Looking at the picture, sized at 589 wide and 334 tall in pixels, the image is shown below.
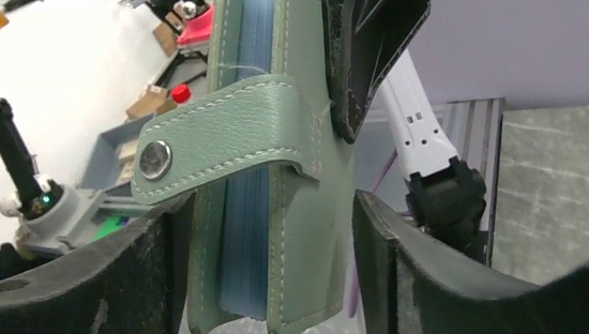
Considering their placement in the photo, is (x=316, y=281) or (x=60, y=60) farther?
(x=60, y=60)

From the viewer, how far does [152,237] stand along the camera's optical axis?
105mm

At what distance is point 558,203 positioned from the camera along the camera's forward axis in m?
0.618

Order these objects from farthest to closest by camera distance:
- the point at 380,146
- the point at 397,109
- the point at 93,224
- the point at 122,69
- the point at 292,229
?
1. the point at 122,69
2. the point at 93,224
3. the point at 380,146
4. the point at 397,109
5. the point at 292,229

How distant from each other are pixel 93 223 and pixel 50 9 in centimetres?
157.7

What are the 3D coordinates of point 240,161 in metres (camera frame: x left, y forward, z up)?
(0.013, 0.110, 0.001)

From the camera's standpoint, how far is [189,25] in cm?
146.4

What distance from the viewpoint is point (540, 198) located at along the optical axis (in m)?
0.635

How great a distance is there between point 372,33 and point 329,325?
507 mm

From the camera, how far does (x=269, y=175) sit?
12.4 cm

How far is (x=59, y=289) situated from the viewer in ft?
0.230

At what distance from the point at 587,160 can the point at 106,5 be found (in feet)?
7.535

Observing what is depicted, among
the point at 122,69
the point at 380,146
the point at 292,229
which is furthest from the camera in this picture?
the point at 122,69

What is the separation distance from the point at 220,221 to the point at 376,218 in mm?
47

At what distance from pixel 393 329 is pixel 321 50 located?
92 mm

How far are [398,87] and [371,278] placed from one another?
17.30 inches

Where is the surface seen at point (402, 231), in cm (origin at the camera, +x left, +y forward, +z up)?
(-2.3, 10.1, -1.4)

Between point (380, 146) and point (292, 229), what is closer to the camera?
point (292, 229)

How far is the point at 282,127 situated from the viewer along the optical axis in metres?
0.110

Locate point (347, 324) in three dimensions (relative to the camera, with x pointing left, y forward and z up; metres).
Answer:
(-0.068, 0.609, -0.202)

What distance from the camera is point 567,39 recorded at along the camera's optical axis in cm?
66.9

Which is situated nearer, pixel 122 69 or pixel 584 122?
pixel 584 122

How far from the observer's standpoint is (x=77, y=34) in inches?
86.40
